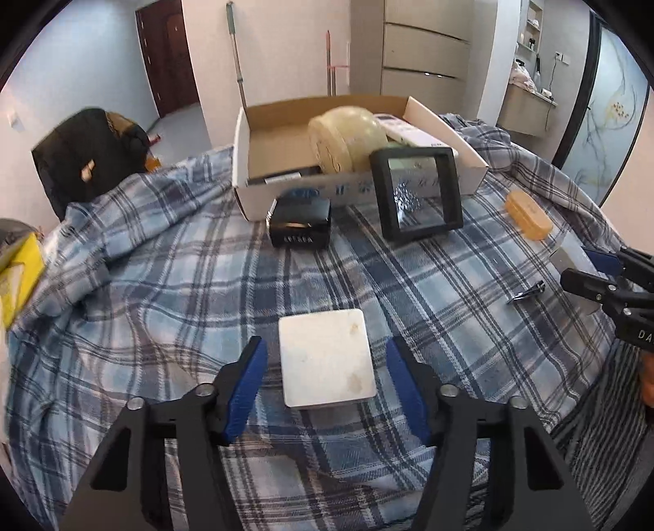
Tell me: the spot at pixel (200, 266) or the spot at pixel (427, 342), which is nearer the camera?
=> The spot at pixel (427, 342)
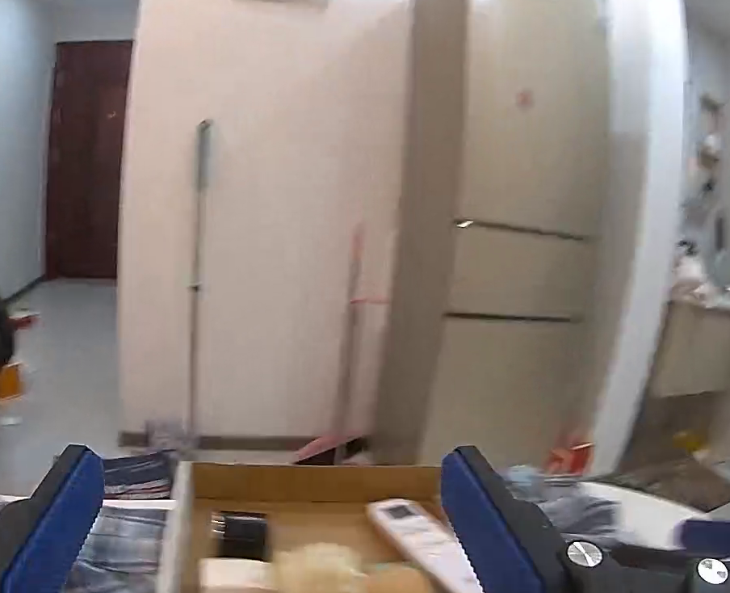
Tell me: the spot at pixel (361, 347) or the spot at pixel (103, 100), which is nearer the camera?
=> The spot at pixel (361, 347)
